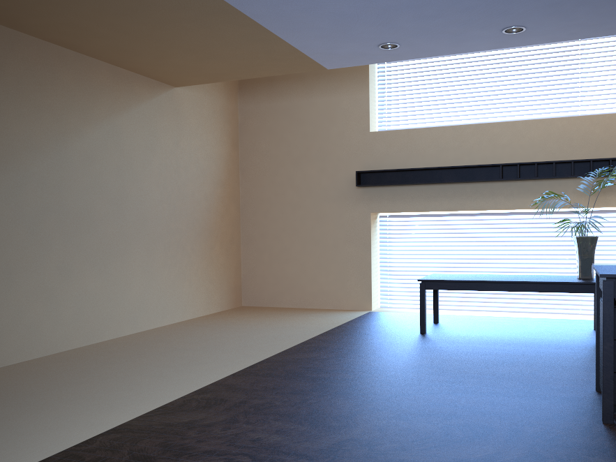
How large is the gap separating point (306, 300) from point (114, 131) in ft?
12.4

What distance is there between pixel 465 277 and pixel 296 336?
2.04 meters

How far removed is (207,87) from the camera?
875 cm

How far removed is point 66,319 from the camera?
6.19 m

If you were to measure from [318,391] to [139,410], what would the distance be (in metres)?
1.26

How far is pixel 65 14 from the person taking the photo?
5.30 meters

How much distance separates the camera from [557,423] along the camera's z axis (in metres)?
3.63

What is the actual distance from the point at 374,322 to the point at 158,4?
14.7 feet

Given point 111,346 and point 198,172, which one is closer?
point 111,346

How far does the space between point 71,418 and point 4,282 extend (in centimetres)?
213

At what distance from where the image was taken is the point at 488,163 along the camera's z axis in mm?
8169

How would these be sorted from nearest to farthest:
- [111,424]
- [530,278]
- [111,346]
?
[111,424] < [111,346] < [530,278]

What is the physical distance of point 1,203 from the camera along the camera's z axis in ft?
18.0

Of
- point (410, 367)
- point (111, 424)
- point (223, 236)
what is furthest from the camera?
point (223, 236)

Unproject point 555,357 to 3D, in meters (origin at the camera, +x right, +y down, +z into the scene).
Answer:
(2.21, 1.13, 5.47)

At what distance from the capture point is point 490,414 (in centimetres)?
384

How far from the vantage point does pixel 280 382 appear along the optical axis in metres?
4.75

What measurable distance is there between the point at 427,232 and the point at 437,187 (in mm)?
741

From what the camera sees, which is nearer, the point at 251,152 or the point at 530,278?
the point at 530,278

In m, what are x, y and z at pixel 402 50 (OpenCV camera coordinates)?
(0.98, -1.88, 6.52)

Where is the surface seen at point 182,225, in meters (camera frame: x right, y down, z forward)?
(-1.64, -0.07, 8.11)

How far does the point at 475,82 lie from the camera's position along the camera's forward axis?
8579 mm

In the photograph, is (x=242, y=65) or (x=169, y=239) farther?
(x=169, y=239)
